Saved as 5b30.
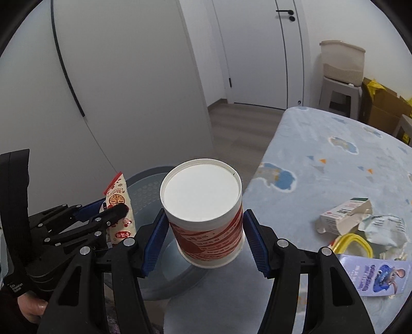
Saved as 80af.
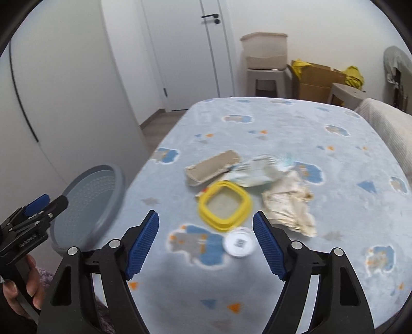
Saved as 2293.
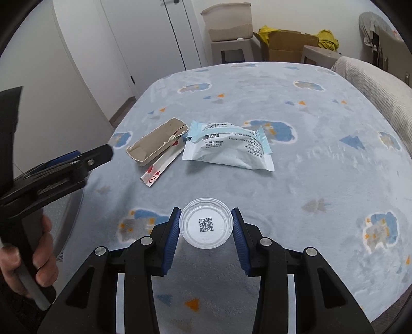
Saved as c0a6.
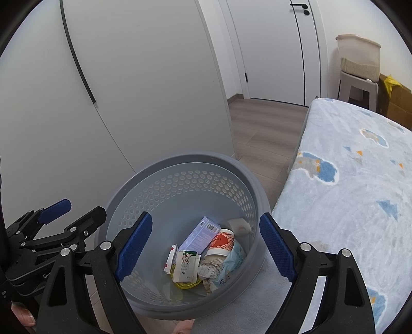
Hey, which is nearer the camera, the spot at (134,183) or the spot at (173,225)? the spot at (134,183)
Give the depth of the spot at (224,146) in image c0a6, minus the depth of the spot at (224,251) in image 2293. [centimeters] 66.4 cm
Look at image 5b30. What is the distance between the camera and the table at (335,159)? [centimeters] 25.0 cm
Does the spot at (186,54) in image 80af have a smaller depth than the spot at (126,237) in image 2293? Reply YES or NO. NO
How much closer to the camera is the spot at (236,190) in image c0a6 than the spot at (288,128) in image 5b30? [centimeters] 10.3 cm
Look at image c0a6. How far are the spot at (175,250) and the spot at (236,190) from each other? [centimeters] 23.8 cm
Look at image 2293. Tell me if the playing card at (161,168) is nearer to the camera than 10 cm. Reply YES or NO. NO
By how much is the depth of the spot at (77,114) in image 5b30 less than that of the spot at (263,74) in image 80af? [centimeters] 58.3 cm
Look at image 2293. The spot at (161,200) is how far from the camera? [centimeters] 18.3 cm
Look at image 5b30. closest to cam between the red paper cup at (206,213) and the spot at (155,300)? the red paper cup at (206,213)
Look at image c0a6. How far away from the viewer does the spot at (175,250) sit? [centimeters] 36.1 cm
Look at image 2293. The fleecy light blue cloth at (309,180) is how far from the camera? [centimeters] 15.7 cm
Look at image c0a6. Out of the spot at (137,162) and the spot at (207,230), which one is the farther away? the spot at (137,162)
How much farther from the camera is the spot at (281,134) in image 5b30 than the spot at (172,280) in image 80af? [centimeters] 18.6 cm
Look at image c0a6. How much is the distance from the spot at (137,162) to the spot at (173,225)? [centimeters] 24.6 cm
